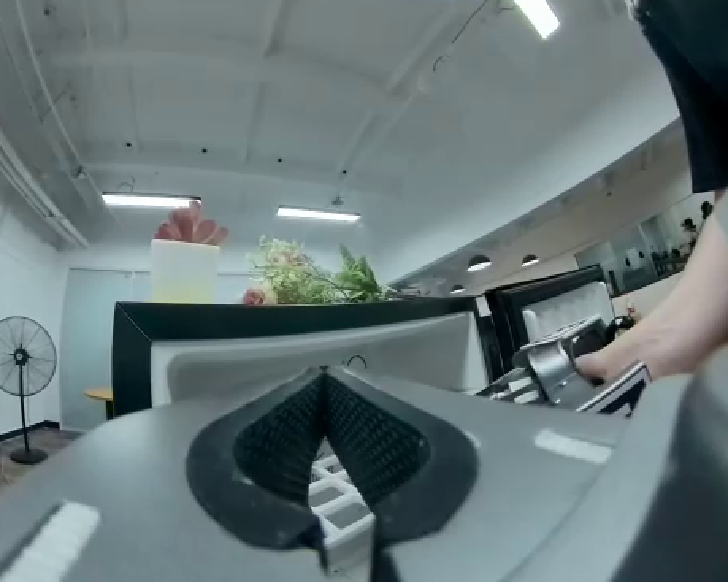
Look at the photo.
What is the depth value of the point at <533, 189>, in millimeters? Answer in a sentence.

The estimated depth of the point at <533, 189> from the camera is 3032 millimeters.

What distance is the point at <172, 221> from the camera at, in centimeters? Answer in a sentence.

The point at <172, 221> appears at a camera distance of 14.0 centimeters.

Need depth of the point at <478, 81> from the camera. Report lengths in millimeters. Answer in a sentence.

Seen from the camera, the point at <478, 81> lies at a depth of 2330 millimeters.

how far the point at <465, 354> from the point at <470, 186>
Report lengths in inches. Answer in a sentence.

Between the point at <465, 354> and the point at <470, 186>, the distance is 166.0 inches.

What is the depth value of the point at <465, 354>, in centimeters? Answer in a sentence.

The distance from the camera to the point at <465, 354> is 35.5 centimeters.

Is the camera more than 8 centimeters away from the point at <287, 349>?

yes

